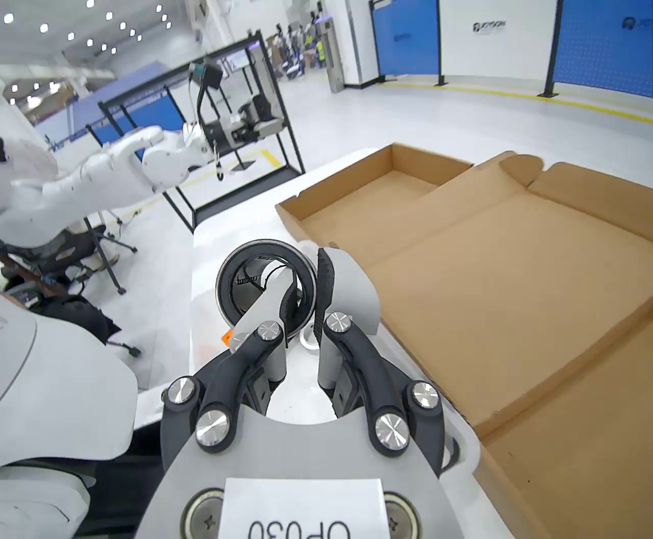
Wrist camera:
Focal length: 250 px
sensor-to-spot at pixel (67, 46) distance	12.0 feet
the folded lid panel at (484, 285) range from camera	0.9 feet
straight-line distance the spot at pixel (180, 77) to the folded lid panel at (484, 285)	4.9 feet
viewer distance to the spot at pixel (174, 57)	14.5 feet
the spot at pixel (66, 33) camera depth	11.3 feet
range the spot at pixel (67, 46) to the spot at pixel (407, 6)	18.0 feet
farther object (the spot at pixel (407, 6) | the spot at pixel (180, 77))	the spot at pixel (407, 6)
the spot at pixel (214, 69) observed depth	1.4 feet
